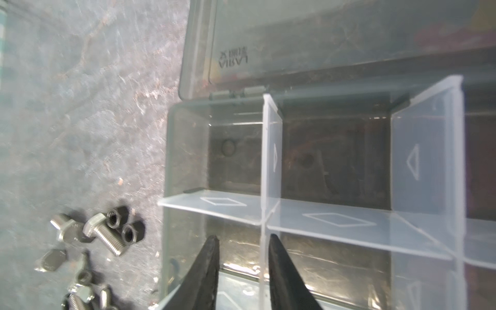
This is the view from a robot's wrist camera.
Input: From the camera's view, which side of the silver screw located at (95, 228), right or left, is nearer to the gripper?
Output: Right
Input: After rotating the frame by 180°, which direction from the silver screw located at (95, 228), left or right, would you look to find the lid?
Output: Left
